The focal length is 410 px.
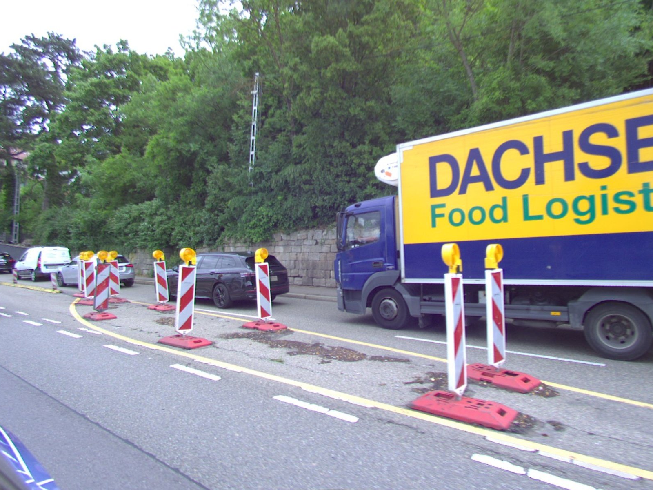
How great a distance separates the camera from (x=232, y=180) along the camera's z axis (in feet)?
58.2

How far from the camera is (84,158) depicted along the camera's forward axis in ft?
99.7

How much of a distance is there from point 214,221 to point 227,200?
1598mm

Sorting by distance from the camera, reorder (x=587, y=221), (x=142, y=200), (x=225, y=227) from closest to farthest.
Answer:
(x=587, y=221)
(x=225, y=227)
(x=142, y=200)

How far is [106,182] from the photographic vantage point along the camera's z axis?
23483 millimetres

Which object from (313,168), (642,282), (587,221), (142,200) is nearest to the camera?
(642,282)

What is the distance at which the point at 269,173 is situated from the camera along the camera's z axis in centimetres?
1598

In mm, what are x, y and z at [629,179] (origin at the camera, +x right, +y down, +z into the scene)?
(3949, -833, 5220)

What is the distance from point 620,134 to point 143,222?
2201 centimetres

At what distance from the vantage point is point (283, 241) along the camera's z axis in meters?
15.5

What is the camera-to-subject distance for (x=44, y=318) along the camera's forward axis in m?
9.47

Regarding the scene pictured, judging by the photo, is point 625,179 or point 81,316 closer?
point 625,179

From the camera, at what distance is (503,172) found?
20.3ft

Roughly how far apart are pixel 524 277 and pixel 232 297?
7051 millimetres

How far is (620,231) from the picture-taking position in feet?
17.2

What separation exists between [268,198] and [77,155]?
1971cm

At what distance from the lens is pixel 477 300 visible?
6819 mm

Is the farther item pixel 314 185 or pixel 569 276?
pixel 314 185

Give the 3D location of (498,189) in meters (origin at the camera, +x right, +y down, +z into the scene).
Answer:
(2.65, -0.84, 6.24)

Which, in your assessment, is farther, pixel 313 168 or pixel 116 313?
pixel 313 168

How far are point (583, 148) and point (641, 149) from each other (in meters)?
0.65

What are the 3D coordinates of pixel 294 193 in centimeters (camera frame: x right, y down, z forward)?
(-120, -185, 1519)

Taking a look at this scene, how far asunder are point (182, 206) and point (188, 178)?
4.72 ft
